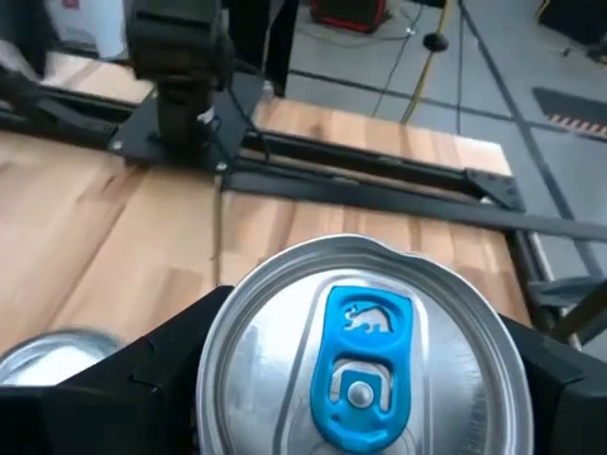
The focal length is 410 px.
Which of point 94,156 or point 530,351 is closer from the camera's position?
point 530,351

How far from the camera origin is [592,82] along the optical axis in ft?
10.420

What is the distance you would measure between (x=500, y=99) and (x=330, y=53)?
1.169 metres

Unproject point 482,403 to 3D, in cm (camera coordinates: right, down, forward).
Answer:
(2.9, 2.9, 6.7)

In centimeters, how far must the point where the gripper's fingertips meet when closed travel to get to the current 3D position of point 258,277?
4.3

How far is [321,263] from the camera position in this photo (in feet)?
0.240

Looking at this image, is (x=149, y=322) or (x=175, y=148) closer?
(x=149, y=322)

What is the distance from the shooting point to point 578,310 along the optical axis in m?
0.245

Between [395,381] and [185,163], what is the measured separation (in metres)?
0.376

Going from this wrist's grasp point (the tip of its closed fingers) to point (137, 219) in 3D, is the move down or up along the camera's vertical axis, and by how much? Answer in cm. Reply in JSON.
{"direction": "up", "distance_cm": 2.6}

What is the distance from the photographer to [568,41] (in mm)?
3798

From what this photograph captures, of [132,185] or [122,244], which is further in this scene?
[132,185]

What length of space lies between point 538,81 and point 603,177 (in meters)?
1.120

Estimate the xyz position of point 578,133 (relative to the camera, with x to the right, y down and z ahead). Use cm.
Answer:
(172.2, -59.0, 255.6)

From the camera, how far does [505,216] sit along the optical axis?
176 millimetres

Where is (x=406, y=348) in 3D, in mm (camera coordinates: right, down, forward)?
(17, 20, 66)

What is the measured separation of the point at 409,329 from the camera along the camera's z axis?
0.222 ft

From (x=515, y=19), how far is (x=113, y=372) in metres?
4.823

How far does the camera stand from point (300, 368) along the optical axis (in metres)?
0.066

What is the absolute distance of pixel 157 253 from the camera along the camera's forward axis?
0.349m

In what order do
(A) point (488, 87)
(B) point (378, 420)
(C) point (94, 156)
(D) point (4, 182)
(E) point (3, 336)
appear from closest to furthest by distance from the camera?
1. (B) point (378, 420)
2. (E) point (3, 336)
3. (D) point (4, 182)
4. (C) point (94, 156)
5. (A) point (488, 87)

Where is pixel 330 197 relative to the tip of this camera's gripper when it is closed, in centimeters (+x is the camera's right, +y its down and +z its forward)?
(0.2, -3.1, 6.2)

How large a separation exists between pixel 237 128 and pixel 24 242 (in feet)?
0.759

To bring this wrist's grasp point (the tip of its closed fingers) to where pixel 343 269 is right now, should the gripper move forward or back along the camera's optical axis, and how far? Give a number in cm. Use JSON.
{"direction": "back", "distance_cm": 3.6}

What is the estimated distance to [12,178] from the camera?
380 millimetres

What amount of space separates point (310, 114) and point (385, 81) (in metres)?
2.255

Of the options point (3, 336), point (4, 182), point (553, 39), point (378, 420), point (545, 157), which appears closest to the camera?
point (378, 420)
